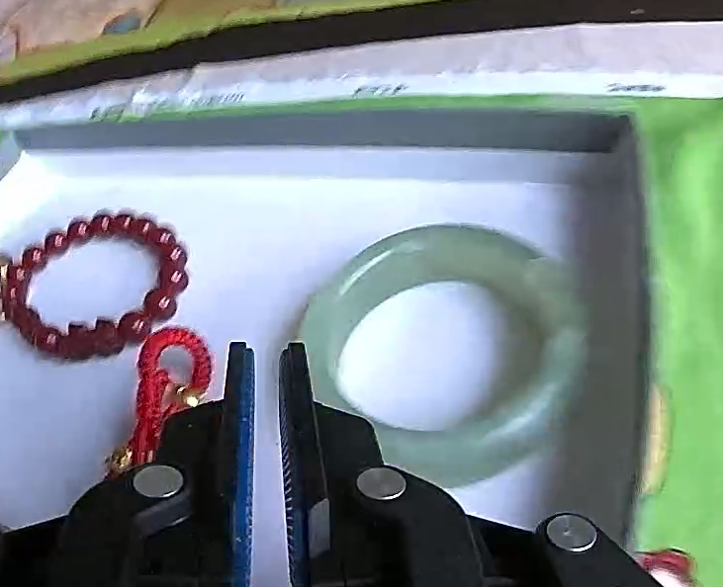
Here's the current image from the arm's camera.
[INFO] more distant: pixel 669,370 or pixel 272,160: pixel 272,160
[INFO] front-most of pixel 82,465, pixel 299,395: pixel 299,395
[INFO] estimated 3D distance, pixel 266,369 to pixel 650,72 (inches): 8.1
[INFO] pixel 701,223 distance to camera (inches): 7.2
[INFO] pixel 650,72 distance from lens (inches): 9.4
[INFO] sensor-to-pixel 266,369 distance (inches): 7.3
